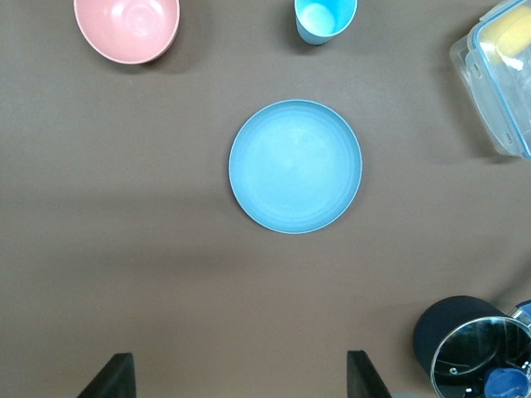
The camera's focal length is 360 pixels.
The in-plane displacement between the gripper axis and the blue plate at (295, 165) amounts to 2.4 inches right and 4.1 inches up.
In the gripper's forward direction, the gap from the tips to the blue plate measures 16.0 inches.
